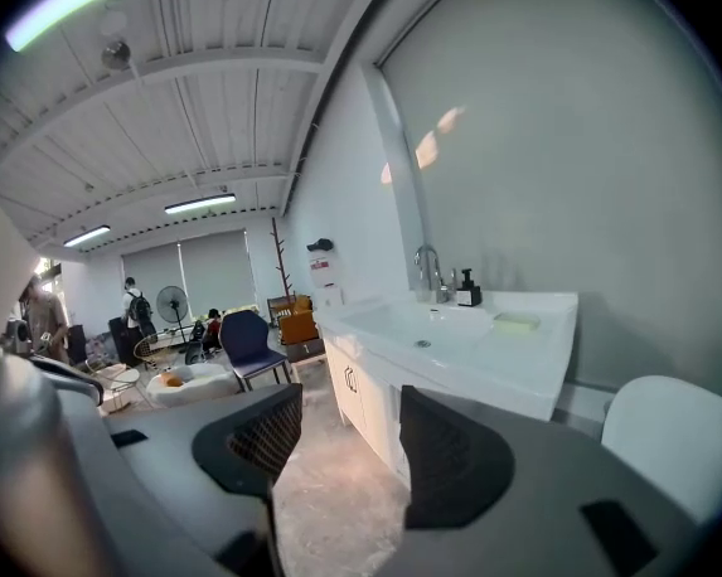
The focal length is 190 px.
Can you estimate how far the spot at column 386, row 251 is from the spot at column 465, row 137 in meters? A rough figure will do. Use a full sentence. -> In the real scene, the spot at column 465, row 137 and the spot at column 386, row 251 are separated by 0.77 m, point to point.
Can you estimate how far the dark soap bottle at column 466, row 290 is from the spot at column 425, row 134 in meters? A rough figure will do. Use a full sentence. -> In the real scene, the spot at column 425, row 134 and the dark soap bottle at column 466, row 290 are separated by 0.92 m, point to point.
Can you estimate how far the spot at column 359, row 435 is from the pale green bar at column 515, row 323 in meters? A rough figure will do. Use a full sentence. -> In the real scene, the pale green bar at column 515, row 323 and the spot at column 359, row 435 are separated by 1.07 m, point to point.
